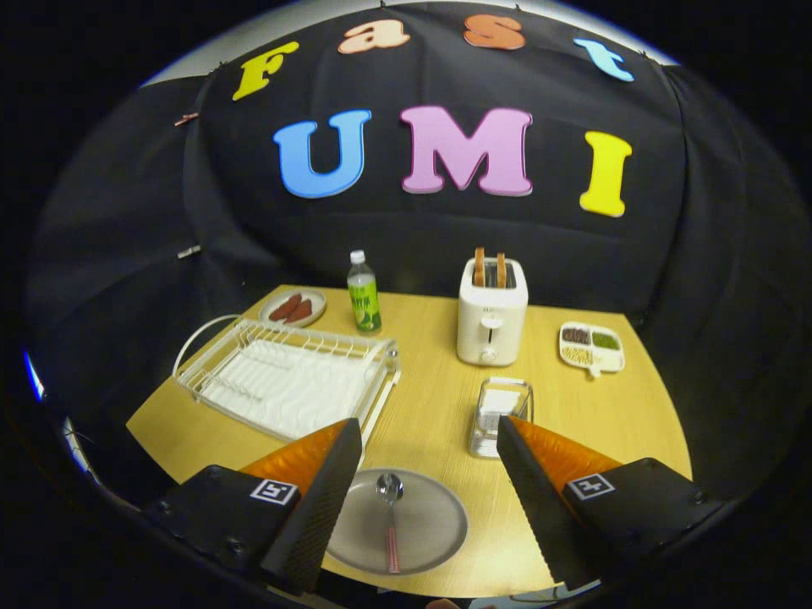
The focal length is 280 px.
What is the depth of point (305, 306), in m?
0.700
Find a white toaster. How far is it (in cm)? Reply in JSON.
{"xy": [493, 305], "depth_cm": 44.9}
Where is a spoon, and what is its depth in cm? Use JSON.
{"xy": [387, 485], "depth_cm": 29.4}
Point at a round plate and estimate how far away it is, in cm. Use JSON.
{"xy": [312, 294], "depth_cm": 76.3}
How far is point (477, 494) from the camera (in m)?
0.290
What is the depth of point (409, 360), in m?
0.551
